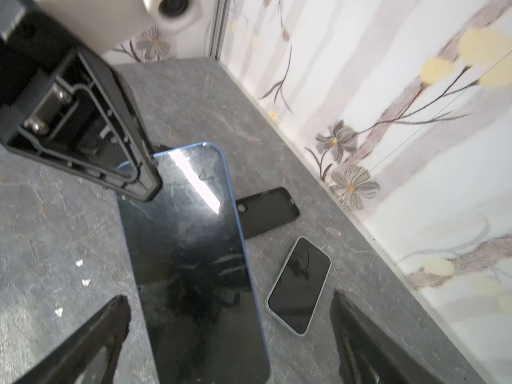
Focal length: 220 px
**Question:** From the camera, which is not to the left of the other, the small pale-cased phone seen at column 300, row 285 or the blue phone seen at column 188, row 239?
A. the small pale-cased phone
B. the blue phone
**Answer:** A. the small pale-cased phone

**Question:** Under the rule 'ignore the blue phone seen at column 188, row 239 unless it is the nearer of it and the small pale-cased phone seen at column 300, row 285 to the lens', is the blue phone seen at column 188, row 239 ignored?
A. no
B. yes
**Answer:** A. no

**Question:** In the camera image, the blue phone seen at column 188, row 239 is absent from which side of the small pale-cased phone seen at column 300, row 285: right or left?
A. right
B. left
**Answer:** A. right

